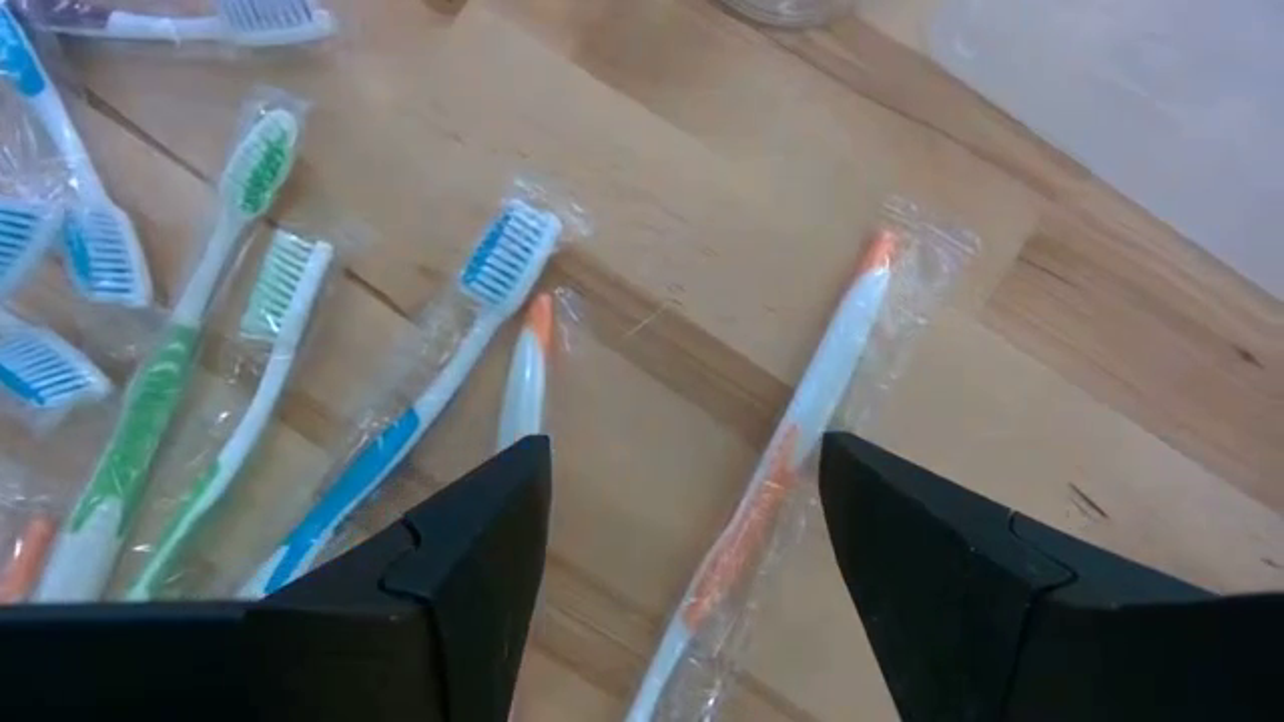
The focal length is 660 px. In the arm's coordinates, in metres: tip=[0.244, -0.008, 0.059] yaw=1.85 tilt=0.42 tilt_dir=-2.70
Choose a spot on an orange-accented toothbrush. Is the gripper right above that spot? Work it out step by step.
Orange-accented toothbrush: pixel (805, 434)
Where the gripper would land: (694, 440)
Error right in the picture ≈ 0.031 m
Error up in the picture ≈ 0.002 m
Picture right, in the arm's axes = (cos(yaw), sin(yaw)) = (cos(1.85), sin(1.85)) = (-0.276, 0.961)
Picture up, in the arm's axes = (-sin(yaw), cos(yaw)) = (-0.961, -0.276)
Move = error right × picture right + error up × picture up = 0.031 × (-0.276, 0.961) + 0.002 × (-0.961, -0.276) = (-0.010, 0.029) m
New position = tip + move = (0.244, -0.008) + (-0.010, 0.029) = (0.234, 0.021) m
Distance to move = √((-0.010)² + 0.029²) = 0.031 m
Lined up (within 0.02 m)? 0.031 ≥ 0.02, so no
